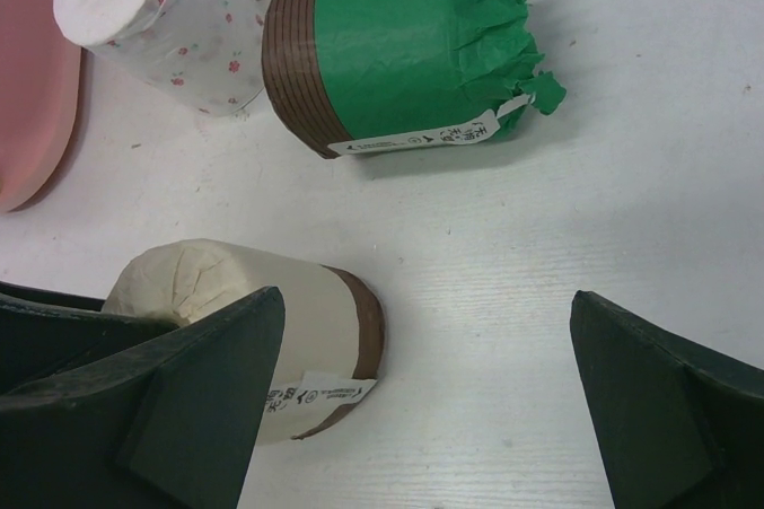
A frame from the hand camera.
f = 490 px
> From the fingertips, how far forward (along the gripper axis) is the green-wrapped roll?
148 mm
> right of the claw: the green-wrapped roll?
no
